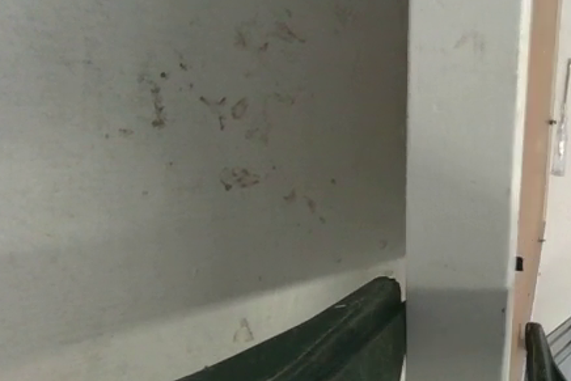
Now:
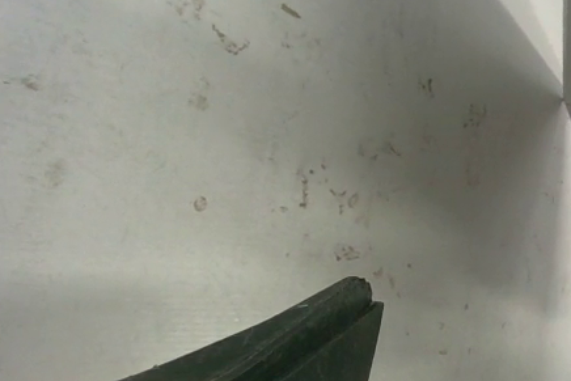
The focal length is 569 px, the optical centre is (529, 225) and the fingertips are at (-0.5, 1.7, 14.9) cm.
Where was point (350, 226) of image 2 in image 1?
[240, 143]
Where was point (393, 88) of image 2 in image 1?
out of view
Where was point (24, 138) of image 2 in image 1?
out of view
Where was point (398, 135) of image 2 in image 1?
[297, 13]
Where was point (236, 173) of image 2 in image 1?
[25, 89]
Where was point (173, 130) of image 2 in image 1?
out of view
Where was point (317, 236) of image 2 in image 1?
[189, 163]
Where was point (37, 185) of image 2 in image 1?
out of view
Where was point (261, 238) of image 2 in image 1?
[94, 177]
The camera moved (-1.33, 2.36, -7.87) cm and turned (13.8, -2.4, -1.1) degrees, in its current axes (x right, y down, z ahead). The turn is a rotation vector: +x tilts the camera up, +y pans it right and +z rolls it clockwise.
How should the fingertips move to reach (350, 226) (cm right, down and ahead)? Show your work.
Match in image 1: (240, 143)
Lens distortion: small
Without the rotation = (240, 143) rotated by (-13.8, 2.4, 1.1) degrees = (271, 276)
Disparity in x = 271 - 350 = -79 px
Pixels from centre = 271 - 529 = -258 px
Depth = (focal length × move right - pixels from centre × move ahead) / disparity = (569 × (-1.33) - (-258) × (-7.87)) / (-79) = (-756.77 - 2030.46) / (-79) = -2787.23 / (-79) = 35.3 cm
Right of the camera = (x - centre x) × depth / focal length = (350 - 529) × 35.3 / 569 = -11.1 cm
Down from the camera = (y - centre y) × depth / focal length = (226 - 225) × 35.3 / 569 = 0.1 cm
From the fingertips = (right, down, depth) - fingertips = (-11.1, 0.1, 35.3) - (-0.5, 1.7, 14.9) = (-10.6, -1.6, 20.4) cm
Between the fingers? no
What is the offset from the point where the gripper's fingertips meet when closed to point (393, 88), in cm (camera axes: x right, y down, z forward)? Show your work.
Match in image 1: out of view, so can't triangulate
Estimated depth ≈ 37.1 cm
Right of the camera = (x - centre x) × depth / focal length = (393 - 529) × 37.1 / 569 = -8.9 cm
Down from the camera = (y - centre y) × depth / focal length = (88 - 225) × 37.1 / 569 = -8.9 cm
From the fingertips = (right, down, depth) - fingertips = (-8.9, -8.9, 37.1) - (-0.5, 1.7, 14.9) = (-8.4, -10.6, 22.2) cm
Between the fingers? no
